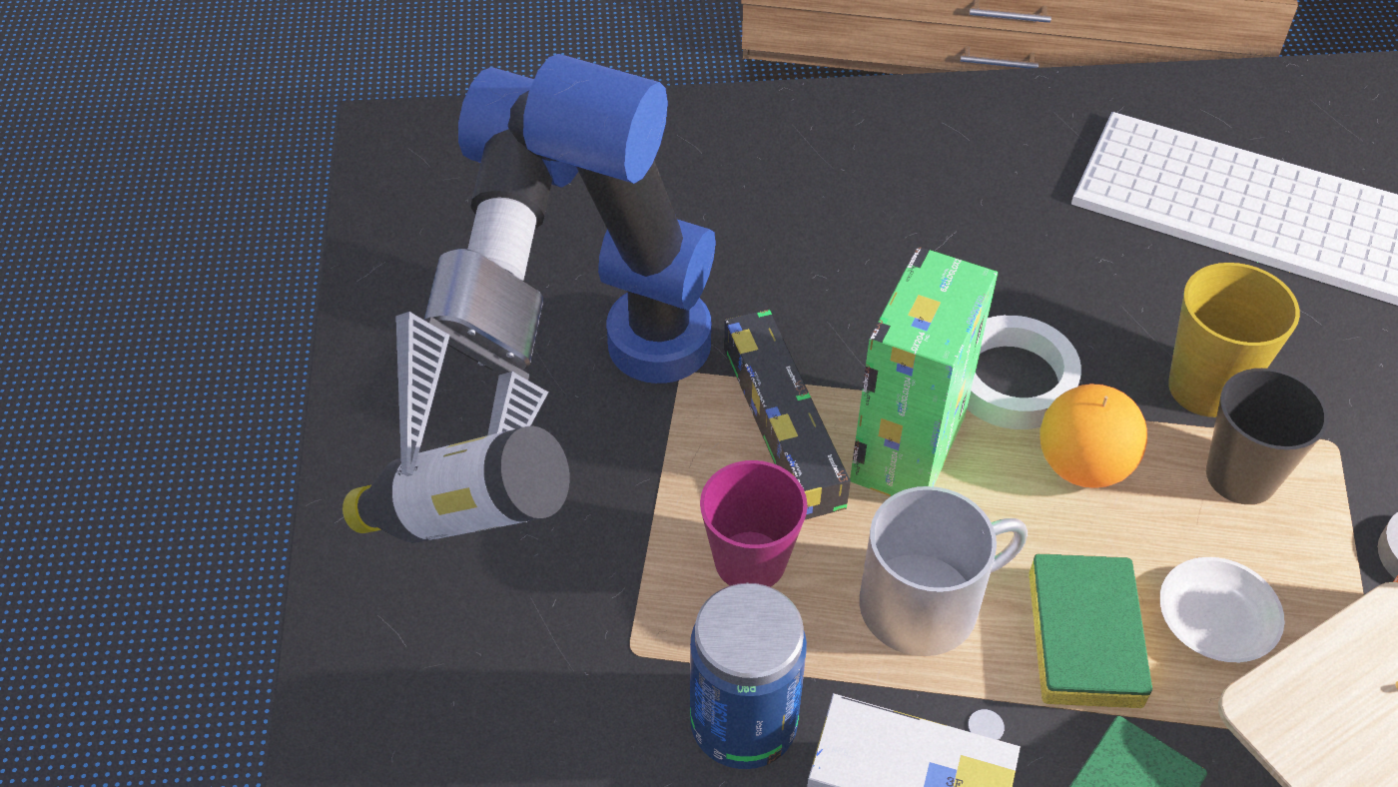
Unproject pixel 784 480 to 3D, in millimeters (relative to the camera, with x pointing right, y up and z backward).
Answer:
(62, -64, -1101)

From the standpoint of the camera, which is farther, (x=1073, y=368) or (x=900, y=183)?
(x=900, y=183)

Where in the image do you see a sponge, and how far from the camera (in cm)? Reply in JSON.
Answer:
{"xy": [1088, 631], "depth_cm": 107.1}

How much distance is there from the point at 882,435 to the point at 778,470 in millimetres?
87

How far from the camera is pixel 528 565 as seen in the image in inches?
44.73

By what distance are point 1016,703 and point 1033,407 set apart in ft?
0.829

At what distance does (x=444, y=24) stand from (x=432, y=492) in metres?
2.117

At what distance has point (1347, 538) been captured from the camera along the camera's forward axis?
1.153 metres

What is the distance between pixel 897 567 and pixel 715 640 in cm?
23.1

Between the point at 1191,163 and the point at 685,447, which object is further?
the point at 1191,163

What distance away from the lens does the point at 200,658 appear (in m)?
1.992

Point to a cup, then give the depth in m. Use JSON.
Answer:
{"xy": [752, 518], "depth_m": 1.140}

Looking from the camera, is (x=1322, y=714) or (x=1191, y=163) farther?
(x=1191, y=163)

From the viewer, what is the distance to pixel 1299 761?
3.129ft

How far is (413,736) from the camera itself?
104.7 cm

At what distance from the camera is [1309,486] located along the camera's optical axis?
3.886ft

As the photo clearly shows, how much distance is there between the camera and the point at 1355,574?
1133 millimetres

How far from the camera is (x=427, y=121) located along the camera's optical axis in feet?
4.778

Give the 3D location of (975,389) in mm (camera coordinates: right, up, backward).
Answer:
(223, 4, -1215)
